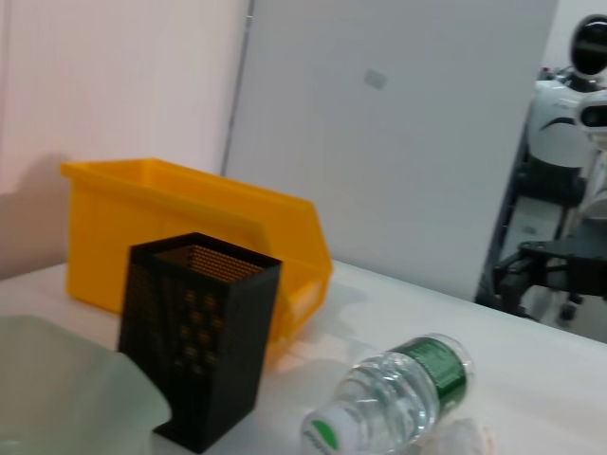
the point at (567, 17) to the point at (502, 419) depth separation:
78 inches
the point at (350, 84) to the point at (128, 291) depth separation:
18 inches
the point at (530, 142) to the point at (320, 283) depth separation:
68 inches
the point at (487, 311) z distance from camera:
30 inches
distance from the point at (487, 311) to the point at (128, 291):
21 inches
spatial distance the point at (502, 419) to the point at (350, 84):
20 inches
